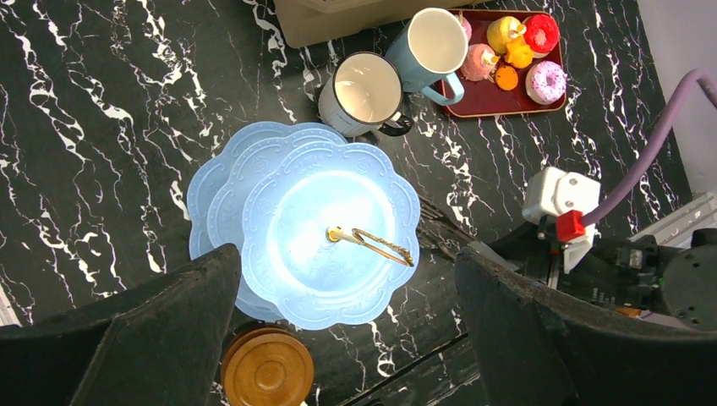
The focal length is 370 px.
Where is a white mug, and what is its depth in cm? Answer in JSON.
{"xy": [365, 89], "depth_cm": 43.4}
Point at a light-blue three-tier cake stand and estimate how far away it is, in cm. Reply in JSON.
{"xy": [329, 229], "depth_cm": 30.5}
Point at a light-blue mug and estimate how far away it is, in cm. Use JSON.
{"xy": [431, 46], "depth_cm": 44.7}
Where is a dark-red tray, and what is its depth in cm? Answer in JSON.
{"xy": [507, 99], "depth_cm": 60.5}
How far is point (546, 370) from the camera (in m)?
0.078
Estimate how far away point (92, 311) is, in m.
0.080
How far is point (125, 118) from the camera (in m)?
0.442
